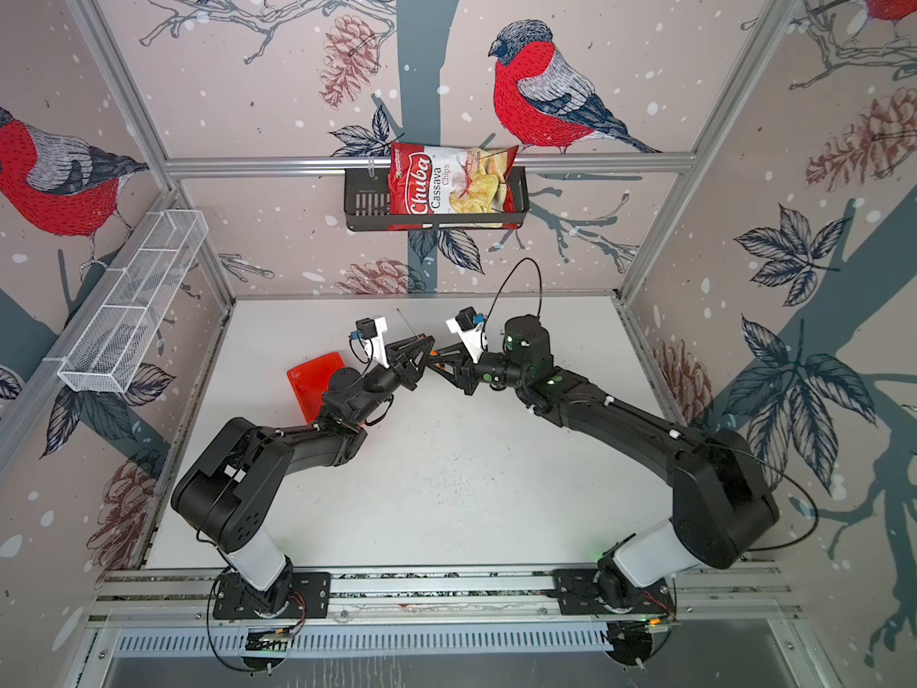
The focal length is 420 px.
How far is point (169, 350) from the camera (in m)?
1.00
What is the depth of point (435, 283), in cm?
124.9
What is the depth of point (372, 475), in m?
0.89
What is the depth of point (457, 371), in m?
0.74
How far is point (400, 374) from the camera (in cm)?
72.1
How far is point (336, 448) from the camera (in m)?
0.65
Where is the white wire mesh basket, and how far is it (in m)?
(142, 291), 0.815 m
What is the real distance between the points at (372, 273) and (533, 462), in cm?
67.0
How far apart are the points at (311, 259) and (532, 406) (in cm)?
77.8
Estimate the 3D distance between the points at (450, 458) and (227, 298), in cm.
80.5
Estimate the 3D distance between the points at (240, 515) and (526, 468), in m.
0.64
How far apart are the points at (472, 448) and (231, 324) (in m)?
0.75
